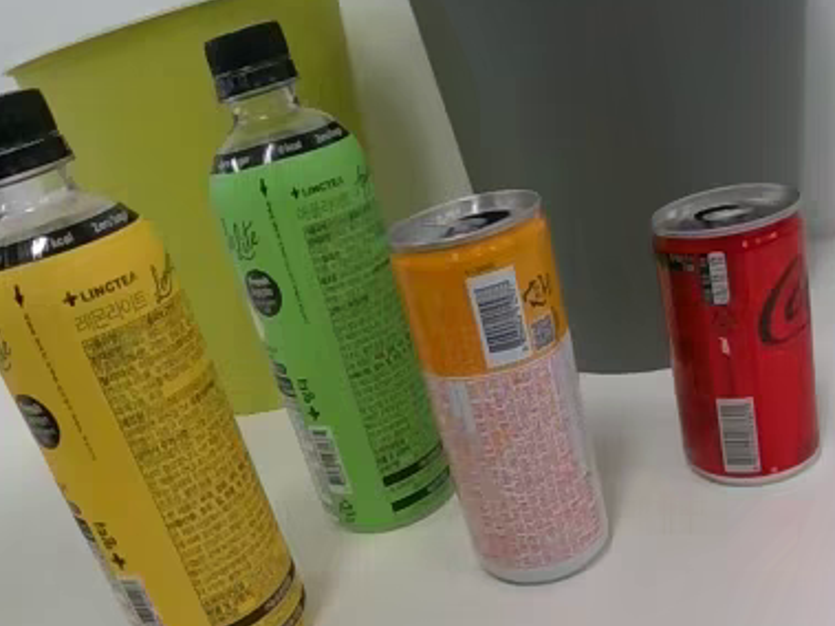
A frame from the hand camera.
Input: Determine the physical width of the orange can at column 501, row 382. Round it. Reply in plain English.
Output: roughly 2 in
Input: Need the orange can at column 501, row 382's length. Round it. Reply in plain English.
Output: It's 5 in long.
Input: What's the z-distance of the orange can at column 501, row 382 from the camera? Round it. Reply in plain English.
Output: That's 11 in.
